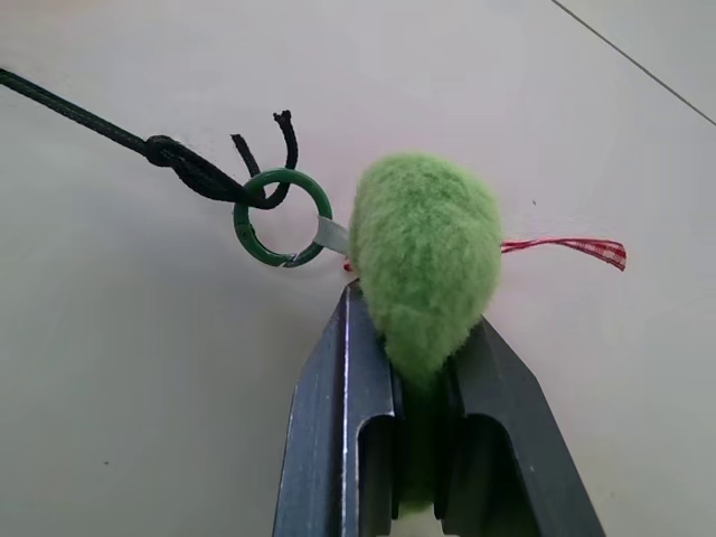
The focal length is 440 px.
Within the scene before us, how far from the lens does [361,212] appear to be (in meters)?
0.081

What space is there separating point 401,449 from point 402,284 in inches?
0.93

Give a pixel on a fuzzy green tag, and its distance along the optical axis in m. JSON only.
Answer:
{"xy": [424, 262], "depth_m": 0.064}

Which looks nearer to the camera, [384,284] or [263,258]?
[384,284]

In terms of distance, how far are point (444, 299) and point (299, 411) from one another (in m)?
0.026

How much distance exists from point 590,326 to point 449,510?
0.074 metres

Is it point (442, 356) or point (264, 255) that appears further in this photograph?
point (264, 255)

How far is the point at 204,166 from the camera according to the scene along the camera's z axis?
0.090 meters

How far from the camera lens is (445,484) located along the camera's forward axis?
0.215 ft

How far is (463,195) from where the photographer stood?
7.2cm

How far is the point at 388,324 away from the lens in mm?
65

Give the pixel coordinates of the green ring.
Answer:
[281, 216]

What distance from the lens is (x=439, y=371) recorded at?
65 millimetres

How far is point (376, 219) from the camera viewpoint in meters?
0.074

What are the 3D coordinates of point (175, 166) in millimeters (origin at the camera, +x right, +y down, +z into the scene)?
(-35, -20, 88)

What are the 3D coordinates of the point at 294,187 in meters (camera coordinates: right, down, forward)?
(-0.015, -0.021, 0.114)

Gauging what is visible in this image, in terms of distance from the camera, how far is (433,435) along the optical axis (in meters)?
0.066

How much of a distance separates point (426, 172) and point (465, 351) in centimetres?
3.1
